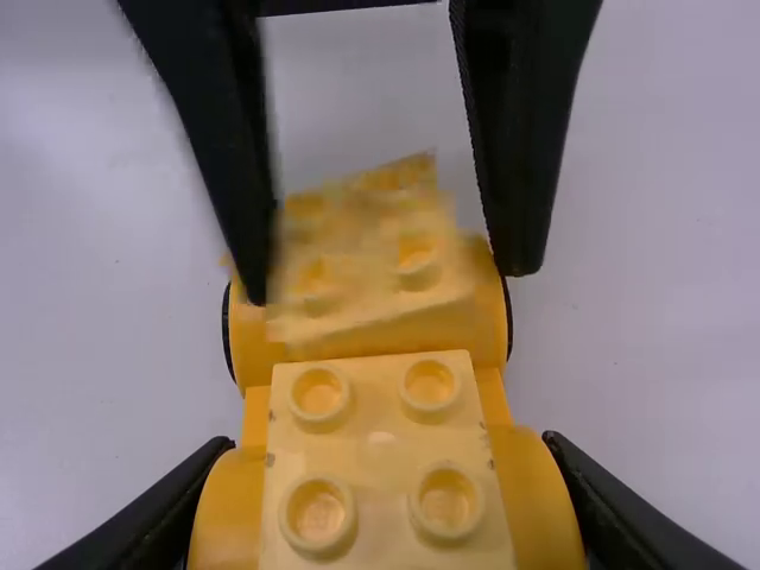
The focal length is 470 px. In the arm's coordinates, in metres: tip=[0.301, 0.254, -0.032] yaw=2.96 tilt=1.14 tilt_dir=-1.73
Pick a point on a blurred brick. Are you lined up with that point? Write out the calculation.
Blurred brick: pixel (369, 254)
Spot straight below the gripper: (384, 461)
Error right in the image ≈ -0.001 m
Error up in the image ≈ 0.023 m
Image right, in the arm's axes = (cos(yaw), sin(yaw)) = (cos(2.96), sin(2.96)) = (-0.984, 0.181)
Image up, in the arm's axes = (-sin(yaw), cos(yaw)) = (-0.181, -0.984)
Move = error right · image right + error up · image up = -0.001 · (-0.984, 0.181) + 0.023 · (-0.181, -0.984) = (-0.003, -0.023) m
Goal = tip + move = (0.301, 0.254) + (-0.003, -0.023) = (0.298, 0.231) m
Distance to move = √((-0.003)² + (-0.023)²) = 0.023 m
Lined up (within 0.02 m)? 0.023 ≥ 0.02, so no
